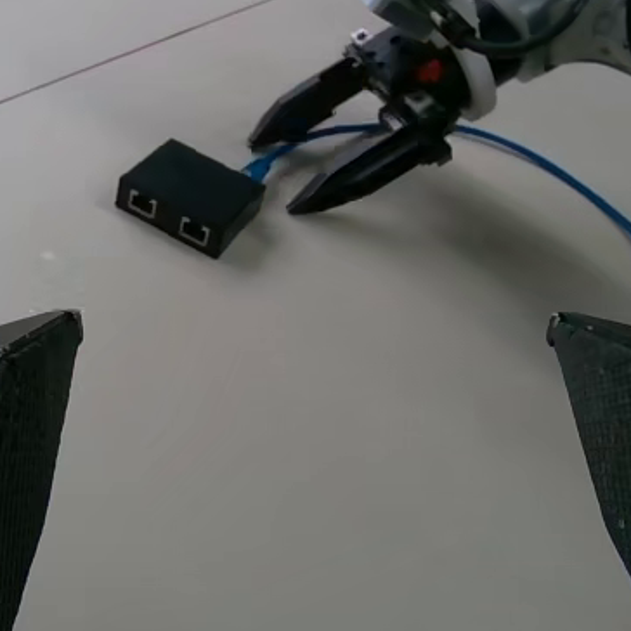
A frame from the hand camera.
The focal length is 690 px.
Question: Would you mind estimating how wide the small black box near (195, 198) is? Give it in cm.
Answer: 5.8 cm

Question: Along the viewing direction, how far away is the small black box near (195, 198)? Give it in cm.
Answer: 31.3 cm

